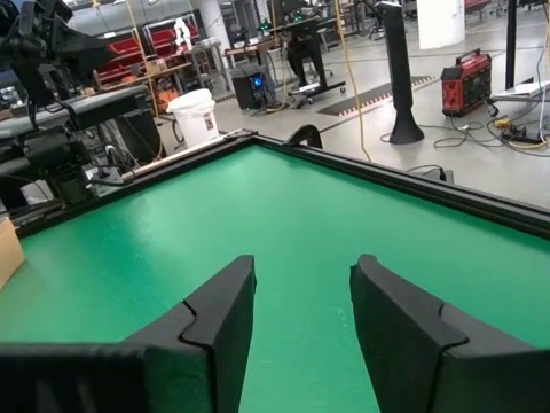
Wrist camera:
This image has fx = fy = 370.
Q1. Measure the spot at 182,36 to the spot at 337,55, straight line. (in m) Use a full sentence.
A1. In the real scene, the spot at 182,36 and the spot at 337,55 are separated by 2.22 m, point to point.

Q2. As seen in the photo, which lies farther from the camera: the spot at 182,36 or the spot at 367,146? Use a full sentence.
A2. Of the spot at 182,36 and the spot at 367,146, the more distant from the viewpoint is the spot at 182,36.

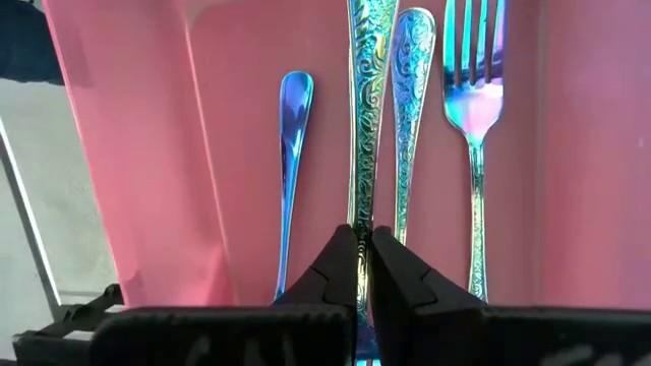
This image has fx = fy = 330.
Q3. Measure the spot at 342,157 to the spot at 61,271, straight line. (in m) Use a full sentence.
A3. In the real scene, the spot at 342,157 and the spot at 61,271 are separated by 1.72 m, point to point.

Q4. As seen in the photo, which lies farther from the camera: the spot at 310,103 or the spot at 61,271? Use a full sentence.
A4. Of the spot at 310,103 and the spot at 61,271, the more distant from the viewpoint is the spot at 61,271.

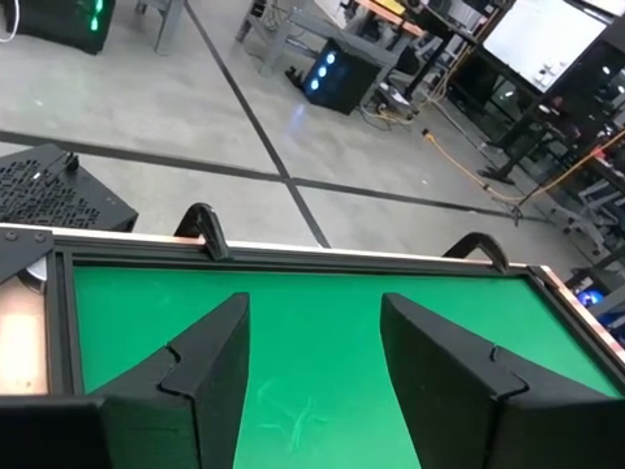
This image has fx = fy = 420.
Q5. Measure the spot at 192,121 to the spot at 294,117, straight line. (in m) Use a full sentence.
A5. In the real scene, the spot at 192,121 and the spot at 294,117 are separated by 0.95 m, point to point.

Q6. As seen in the photo, which lies farther from the camera: the spot at 367,392 or the spot at 192,121? Use a full sentence.
A6. Of the spot at 367,392 and the spot at 192,121, the more distant from the viewpoint is the spot at 192,121.

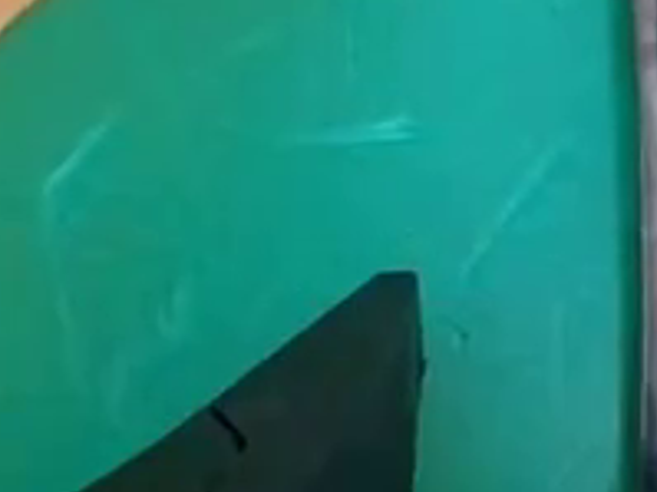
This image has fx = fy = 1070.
Q7. Measure the spot at 582,259 to the spot at 345,467, straight line. (in m) Use a full sentence.
A7. In the real scene, the spot at 582,259 and the spot at 345,467 are separated by 0.05 m, point to point.

